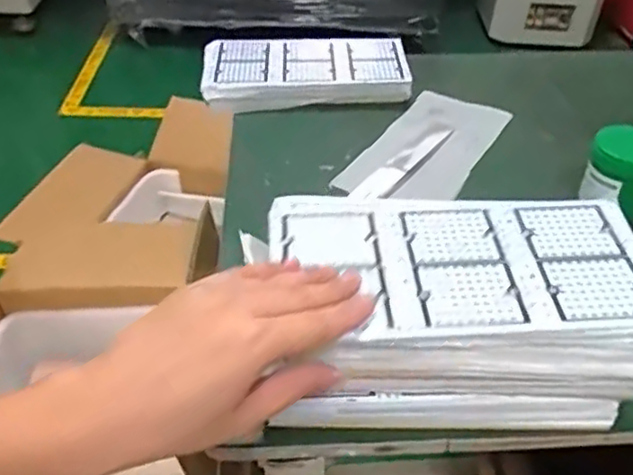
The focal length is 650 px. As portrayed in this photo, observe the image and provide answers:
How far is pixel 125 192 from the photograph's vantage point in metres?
1.34

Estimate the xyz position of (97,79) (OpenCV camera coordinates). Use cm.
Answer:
(-83.9, -60.5, 249.9)

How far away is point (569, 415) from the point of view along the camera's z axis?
45.7cm

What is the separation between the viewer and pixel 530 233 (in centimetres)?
44.1

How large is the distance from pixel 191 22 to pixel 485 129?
195.4 cm

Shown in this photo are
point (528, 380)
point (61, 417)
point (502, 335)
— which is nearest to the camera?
point (61, 417)

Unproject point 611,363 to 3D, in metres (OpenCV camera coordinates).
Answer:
(0.188, 0.080, 0.407)

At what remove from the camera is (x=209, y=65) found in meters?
0.82

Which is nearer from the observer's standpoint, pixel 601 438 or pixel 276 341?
pixel 276 341

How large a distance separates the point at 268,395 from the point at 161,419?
62 mm

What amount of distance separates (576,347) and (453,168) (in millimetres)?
339

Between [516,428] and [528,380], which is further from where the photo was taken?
[516,428]

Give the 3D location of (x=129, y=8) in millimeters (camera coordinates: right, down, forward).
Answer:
(-710, -872, 2480)

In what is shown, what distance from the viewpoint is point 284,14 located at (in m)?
2.49

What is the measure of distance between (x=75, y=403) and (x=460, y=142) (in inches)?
21.09

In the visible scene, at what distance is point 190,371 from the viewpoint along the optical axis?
318 millimetres

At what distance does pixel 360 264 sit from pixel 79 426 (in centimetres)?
19.0

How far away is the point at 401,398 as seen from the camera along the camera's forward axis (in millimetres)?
439

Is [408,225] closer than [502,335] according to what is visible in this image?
No

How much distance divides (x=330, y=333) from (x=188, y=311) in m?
0.08

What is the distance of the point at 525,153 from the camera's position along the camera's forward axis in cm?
72.2

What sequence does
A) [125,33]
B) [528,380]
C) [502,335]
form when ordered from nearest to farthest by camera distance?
1. [502,335]
2. [528,380]
3. [125,33]

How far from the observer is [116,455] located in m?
0.32
